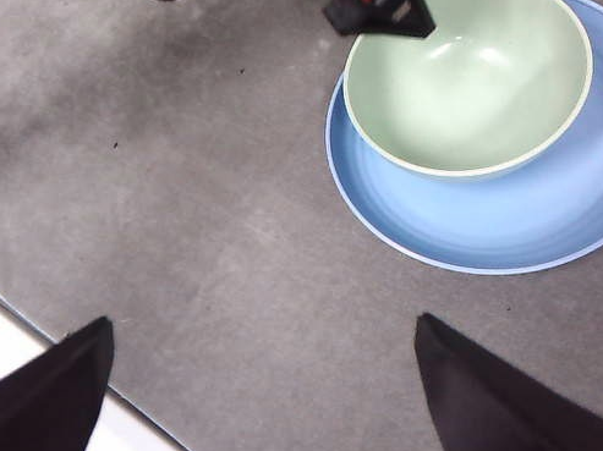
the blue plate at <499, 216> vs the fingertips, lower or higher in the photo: Higher
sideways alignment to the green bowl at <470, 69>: Right: 14.4 centimetres
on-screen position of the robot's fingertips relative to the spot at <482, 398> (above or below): Above
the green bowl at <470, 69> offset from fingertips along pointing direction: 29.2 centimetres
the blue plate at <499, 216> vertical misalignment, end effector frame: Down: 6.1 centimetres
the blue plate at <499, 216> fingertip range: 26.5 centimetres
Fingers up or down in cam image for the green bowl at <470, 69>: Up
